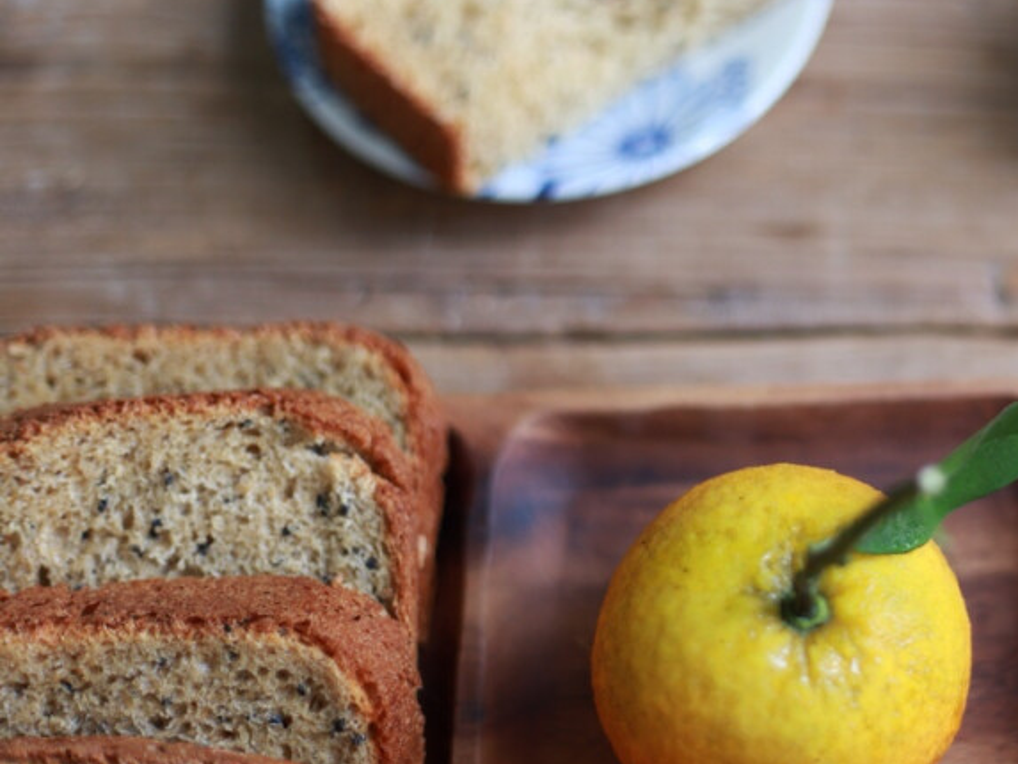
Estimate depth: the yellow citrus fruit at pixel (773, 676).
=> roughly 519 mm
